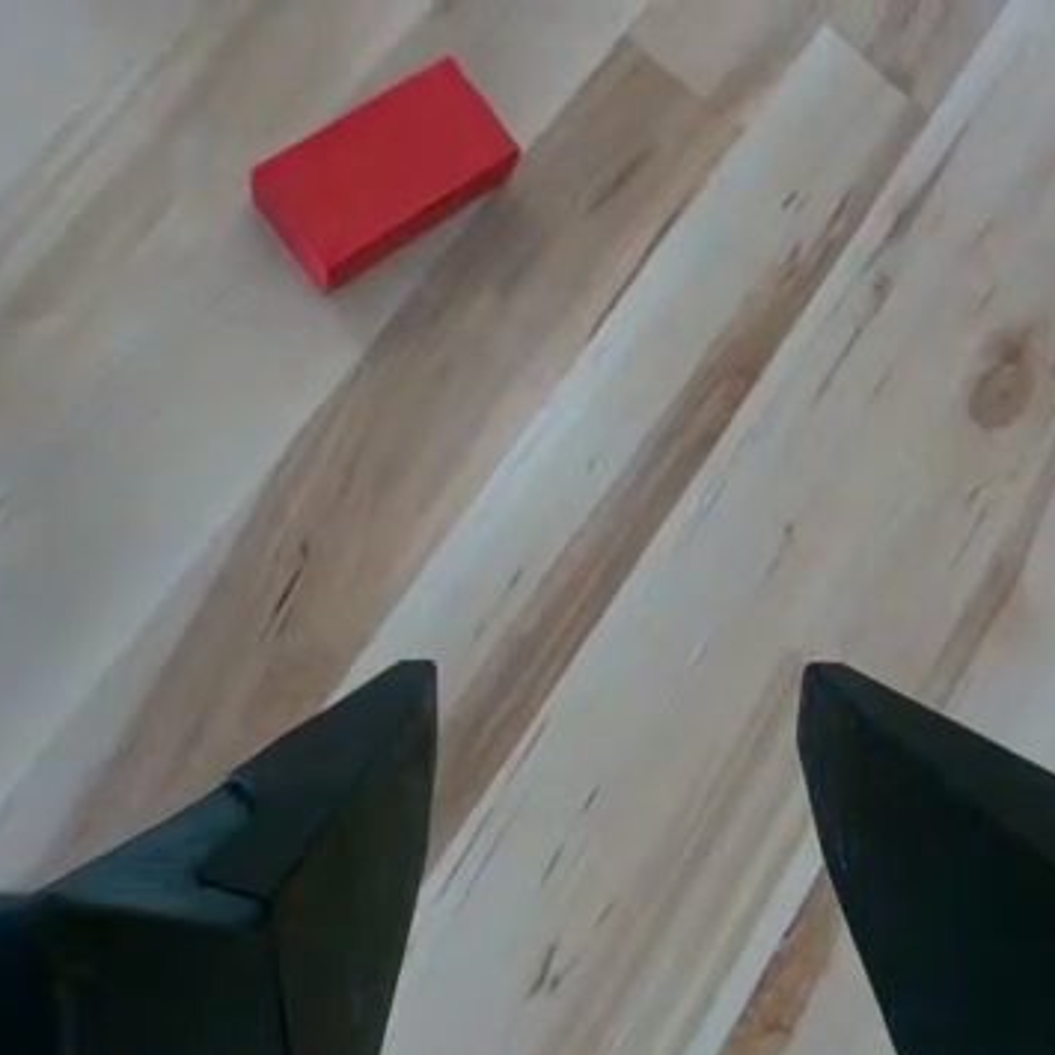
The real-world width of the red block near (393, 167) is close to 1.3 in.
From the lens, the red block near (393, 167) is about 9.3 in away.
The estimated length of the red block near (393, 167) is 2.5 in.
